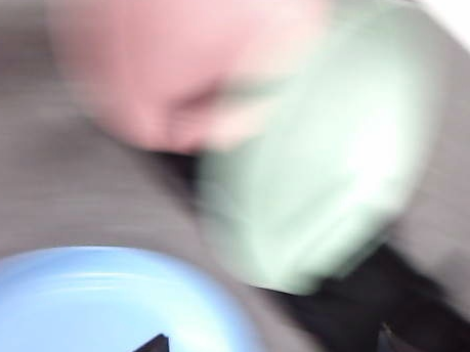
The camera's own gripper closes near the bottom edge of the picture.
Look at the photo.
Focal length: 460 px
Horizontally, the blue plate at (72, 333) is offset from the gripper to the left.
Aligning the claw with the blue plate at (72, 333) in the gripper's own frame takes 12.7 cm left and 8.9 cm down.
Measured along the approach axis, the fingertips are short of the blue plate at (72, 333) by 14.6 cm.
